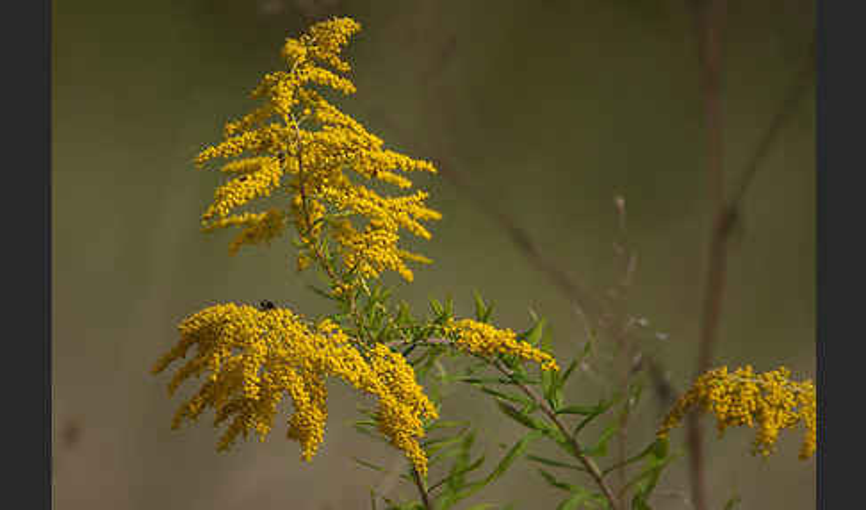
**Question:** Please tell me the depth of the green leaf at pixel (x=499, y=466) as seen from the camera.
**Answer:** Roughly 0.558 meters

